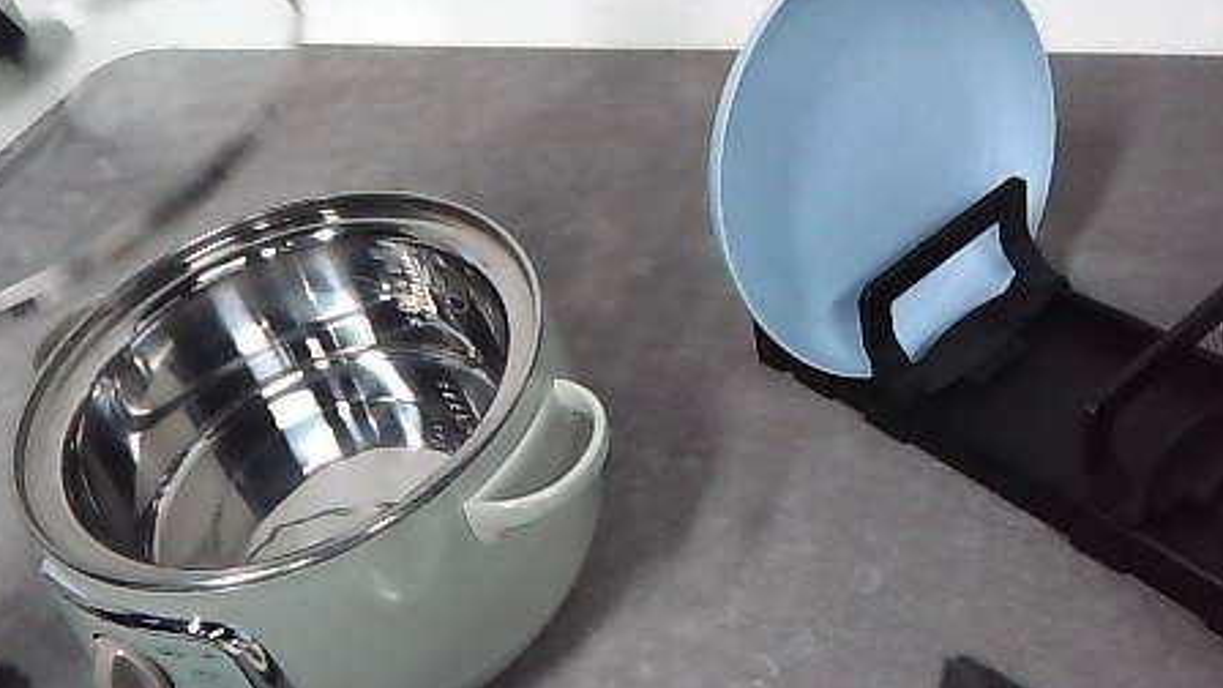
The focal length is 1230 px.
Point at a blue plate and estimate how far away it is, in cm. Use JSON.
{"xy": [888, 94], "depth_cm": 58.5}
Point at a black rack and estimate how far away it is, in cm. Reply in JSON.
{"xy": [1180, 457], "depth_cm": 52.0}
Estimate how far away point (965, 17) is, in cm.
58.3
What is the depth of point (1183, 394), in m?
0.55
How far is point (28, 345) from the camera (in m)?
0.82
